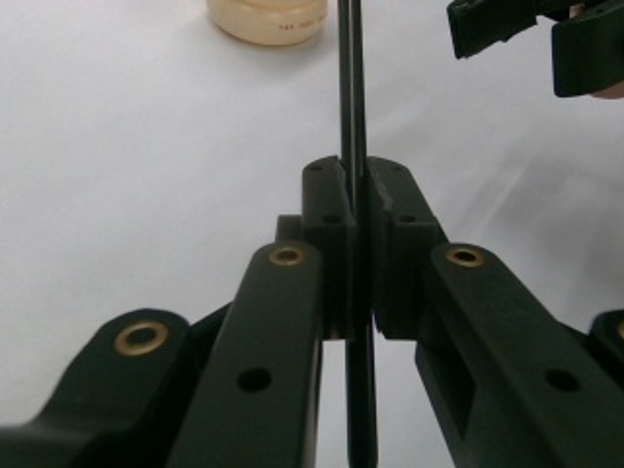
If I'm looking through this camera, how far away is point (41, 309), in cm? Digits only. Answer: 19.9
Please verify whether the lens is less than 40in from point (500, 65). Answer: Yes
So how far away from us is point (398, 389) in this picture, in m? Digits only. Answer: 0.196
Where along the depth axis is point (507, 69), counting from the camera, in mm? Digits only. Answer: 379
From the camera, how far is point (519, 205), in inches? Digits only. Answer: 11.0
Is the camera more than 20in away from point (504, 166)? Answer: No
